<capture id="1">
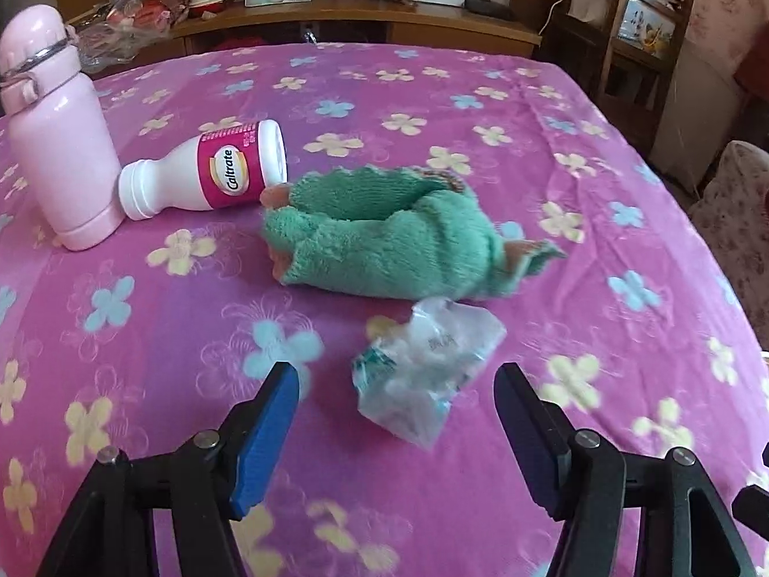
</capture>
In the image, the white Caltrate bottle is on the left.
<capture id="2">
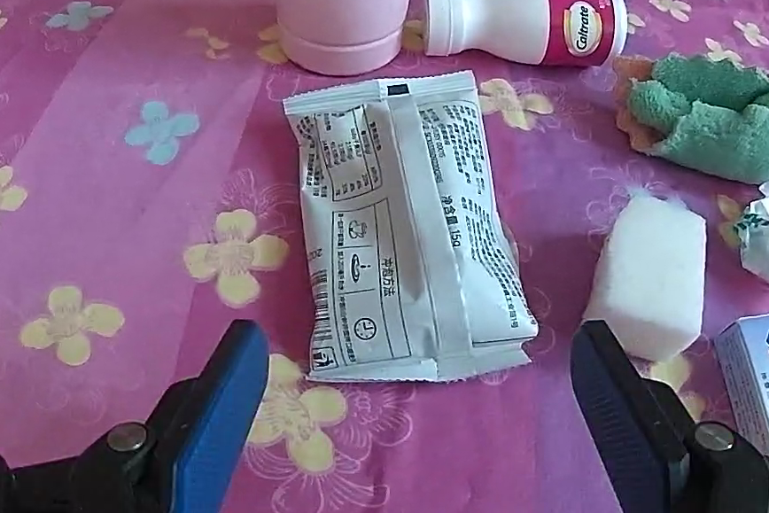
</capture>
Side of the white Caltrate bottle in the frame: right.
